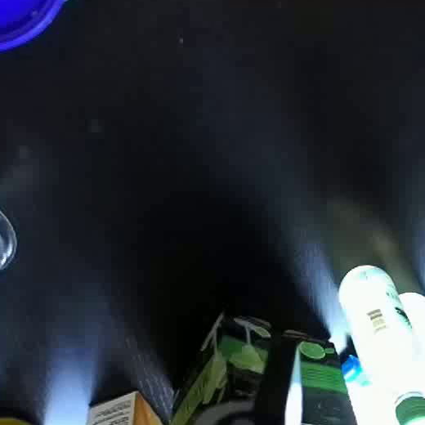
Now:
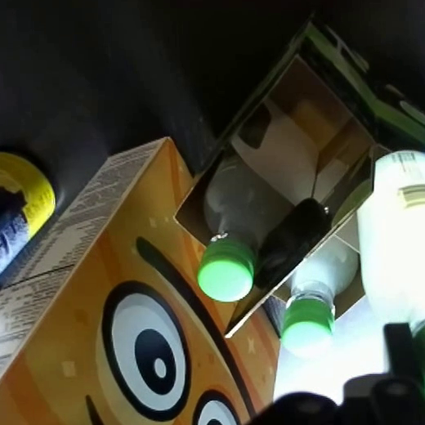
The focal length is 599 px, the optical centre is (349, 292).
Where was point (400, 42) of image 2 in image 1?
[306, 321]
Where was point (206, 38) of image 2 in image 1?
[167, 332]
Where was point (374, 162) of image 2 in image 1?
out of view
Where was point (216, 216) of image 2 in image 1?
out of view
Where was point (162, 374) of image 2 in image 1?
out of view
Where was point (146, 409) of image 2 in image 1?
out of view
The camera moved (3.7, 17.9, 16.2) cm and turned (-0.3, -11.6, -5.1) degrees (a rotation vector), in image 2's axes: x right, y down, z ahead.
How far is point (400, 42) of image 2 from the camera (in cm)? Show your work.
Match in image 1: (306, 321)
Lens distortion: small
With the camera's turn undone = (306, 321) rotated by (0.3, 11.6, 5.1) degrees = (425, 319)
Disparity in y = 319 − 42 = 277 px
Pixels from centre = 319 − 292 = 27 px
Depth = (focal length × move down − pixels from centre × move ahead) / disparity = (599 × 17.9 − 27 × 16.2) / 277 = (10722.1 − 437.4) / 277 = 10284.7 / 277 = 37.1 cm
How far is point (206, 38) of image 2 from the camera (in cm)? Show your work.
Match in image 1: (167, 332)
Lens distortion: small
With the camera's turn undone = (167, 332) rotated by (0.3, 11.6, 5.1) degrees = (291, 317)
Disparity in y = 317 − 38 = 279 px
Pixels from centre = 317 − 292 = 25 px
Depth = (focal length × move down − pixels from centre × move ahead) / disparity = (599 × 17.9 − 25 × 16.2) / 279 = (10722.1 − 405) / 279 = 10317.1 / 279 = 37.0 cm
